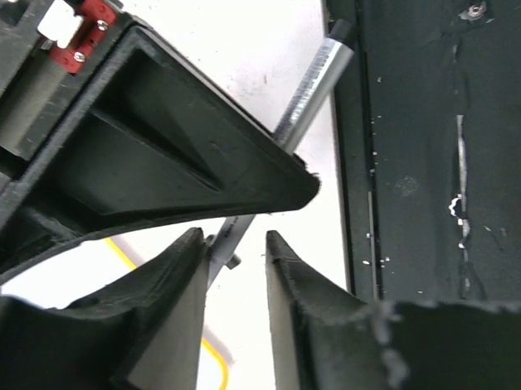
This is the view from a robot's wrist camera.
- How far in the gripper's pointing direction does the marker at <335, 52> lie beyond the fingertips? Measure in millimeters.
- About 32 millimeters.
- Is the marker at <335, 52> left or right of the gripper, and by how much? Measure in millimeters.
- It comes to 35 millimeters to the right.
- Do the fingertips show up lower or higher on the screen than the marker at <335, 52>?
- The fingertips are lower in the photo.
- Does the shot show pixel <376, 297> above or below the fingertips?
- Pixel <376, 297> appears below the fingertips in the shot.
